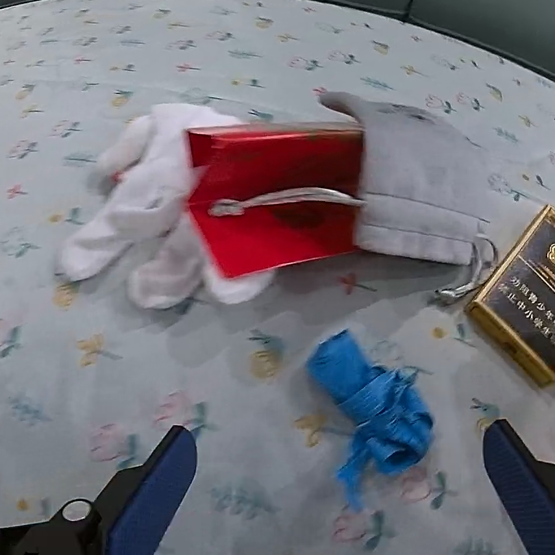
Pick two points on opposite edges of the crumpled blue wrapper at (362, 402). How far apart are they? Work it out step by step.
True span: about 5.7 cm
Edges: (331, 335), (396, 475)
Apparent span = sqrt((396 - 331)^2 + (475 - 335)^2) = 154 px
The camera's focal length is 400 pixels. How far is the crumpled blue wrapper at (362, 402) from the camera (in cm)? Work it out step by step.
Depth = focal length * true span / apparent span = 400 * 5.7 / 154 = 14.8 cm
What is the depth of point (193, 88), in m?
0.210
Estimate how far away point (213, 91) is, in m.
0.210
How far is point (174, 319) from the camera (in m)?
0.153
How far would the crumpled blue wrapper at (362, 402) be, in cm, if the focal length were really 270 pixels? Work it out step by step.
Depth = focal length * true span / apparent span = 270 * 5.7 / 154 = 10.0 cm
